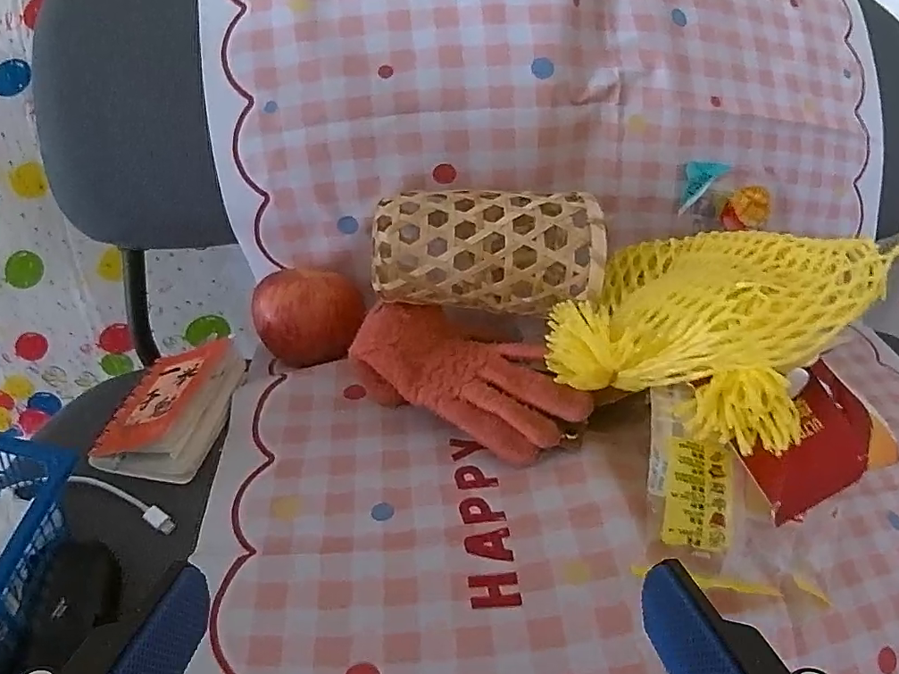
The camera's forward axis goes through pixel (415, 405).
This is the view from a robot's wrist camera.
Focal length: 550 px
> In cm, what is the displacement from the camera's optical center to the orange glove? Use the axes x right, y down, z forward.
(-0.7, -3.4, 32.1)
